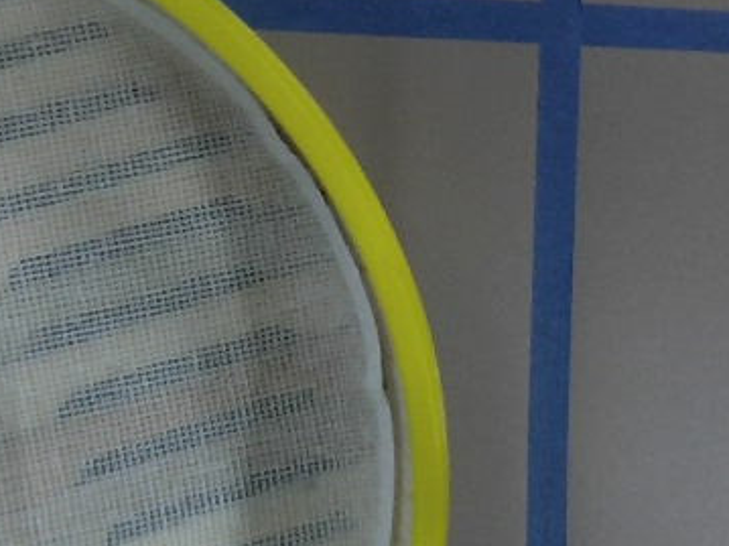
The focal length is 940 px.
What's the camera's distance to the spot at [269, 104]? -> 17.7 centimeters
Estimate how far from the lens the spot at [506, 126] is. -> 22.0 centimeters
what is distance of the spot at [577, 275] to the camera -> 22.3 centimeters
